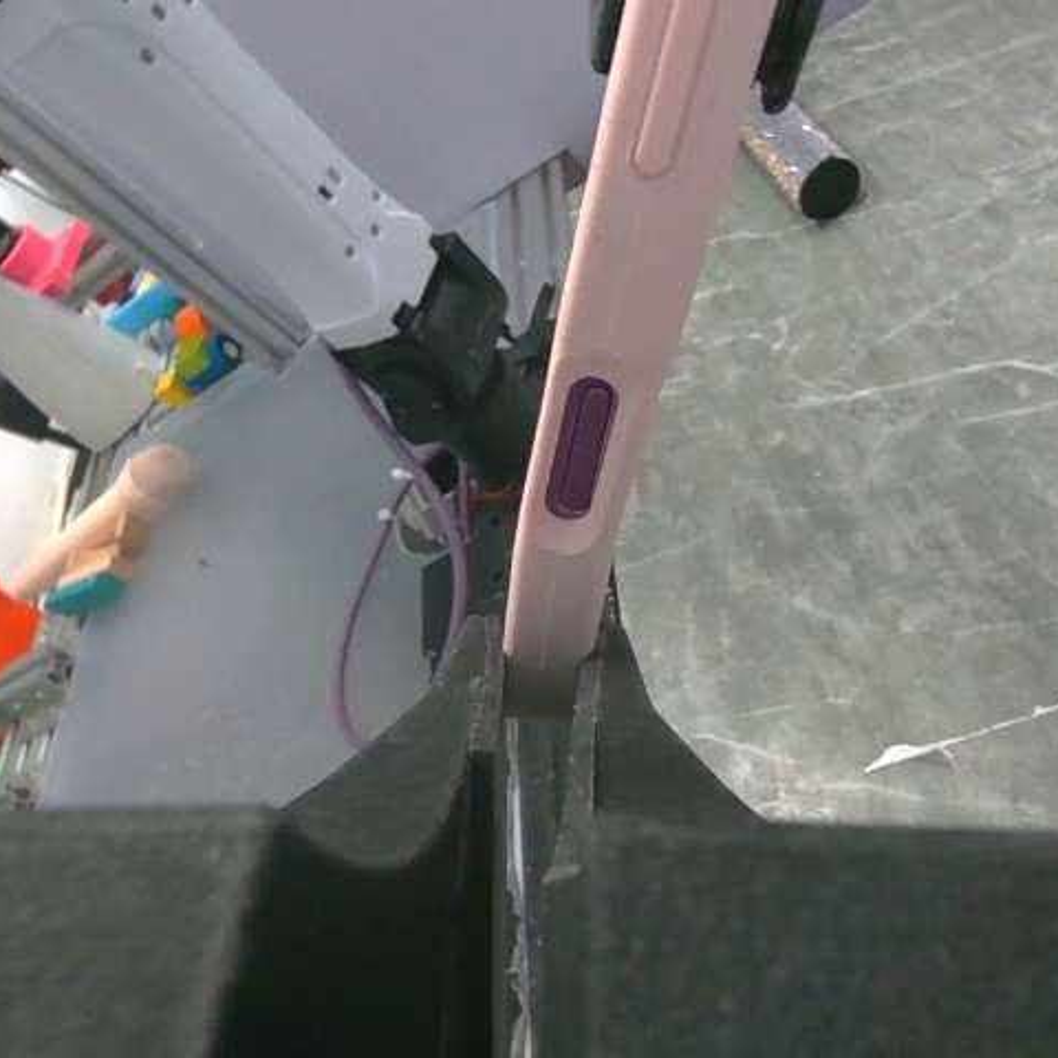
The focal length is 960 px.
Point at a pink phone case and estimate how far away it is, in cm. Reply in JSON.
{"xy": [686, 56], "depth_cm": 8.3}
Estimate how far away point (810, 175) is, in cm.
52.8
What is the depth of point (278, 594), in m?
0.67
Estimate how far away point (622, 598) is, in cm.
49.6
